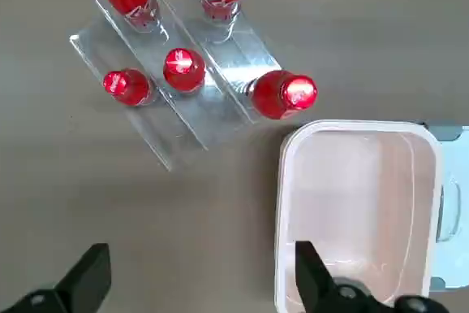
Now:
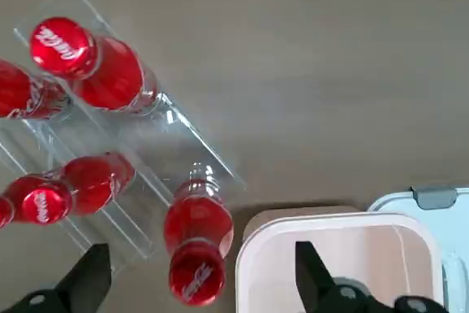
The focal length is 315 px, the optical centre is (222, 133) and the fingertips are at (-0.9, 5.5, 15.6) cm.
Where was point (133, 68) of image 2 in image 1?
out of view
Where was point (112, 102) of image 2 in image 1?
out of view
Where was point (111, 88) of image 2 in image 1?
out of view
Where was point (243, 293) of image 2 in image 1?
[286, 191]
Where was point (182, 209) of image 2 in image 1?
[272, 76]
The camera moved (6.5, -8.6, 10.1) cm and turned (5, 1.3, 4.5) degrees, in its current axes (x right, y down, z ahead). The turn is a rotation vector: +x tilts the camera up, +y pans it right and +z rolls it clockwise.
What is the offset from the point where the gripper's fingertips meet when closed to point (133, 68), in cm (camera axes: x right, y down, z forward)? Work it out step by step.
Match in image 1: out of view, so can't triangulate
Depth by eye ≈ 21.5 cm
Right of the camera = (x - centre x) × depth / focal length = (133 - 222) × 21.5 / 315 = -6.1 cm
Down from the camera = (y - centre y) × depth / focal length = (68 - 133) × 21.5 / 315 = -4.4 cm
Offset = (right, down, depth) - fingertips = (-6.1, -4.4, 21.5) - (-0.9, 5.5, 15.6) = (-5.2, -9.9, 5.9) cm
Would closing now pinch that exact spot? no
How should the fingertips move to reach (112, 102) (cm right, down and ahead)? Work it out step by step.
Match in image 1: out of view, so can't triangulate
Depth by eye ≈ 21.4 cm
Right of the camera = (x - centre x) × depth / focal length = (112 - 222) × 21.4 / 315 = -7.5 cm
Down from the camera = (y - centre y) × depth / focal length = (102 - 133) × 21.4 / 315 = -2.1 cm
Offset = (right, down, depth) - fingertips = (-7.5, -2.1, 21.4) - (-0.9, 5.5, 15.6) = (-6.6, -7.6, 5.8) cm
Would closing now pinch that exact spot? no
